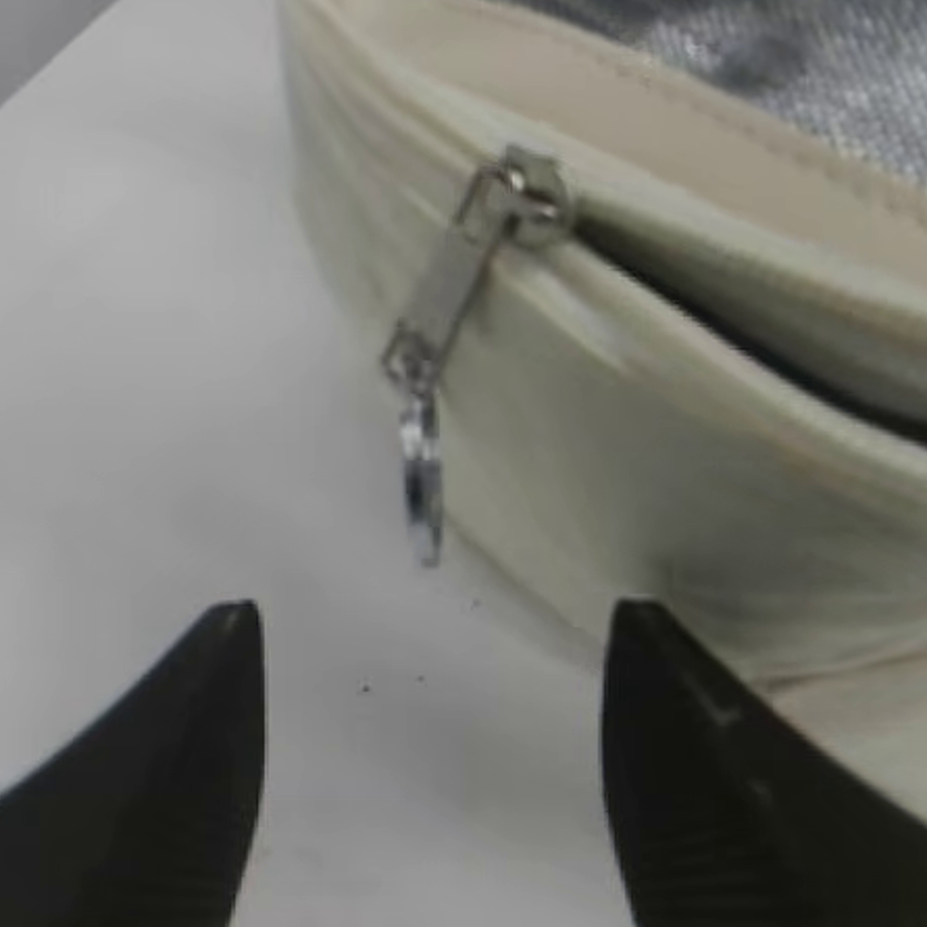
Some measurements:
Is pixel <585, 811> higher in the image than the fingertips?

No.

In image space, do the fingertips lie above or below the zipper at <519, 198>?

In the camera image, the fingertips are below the zipper at <519, 198>.

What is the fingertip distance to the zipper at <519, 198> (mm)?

The straight-line distance between the gripper tips and the zipper at <519, 198> is 55 millimeters.

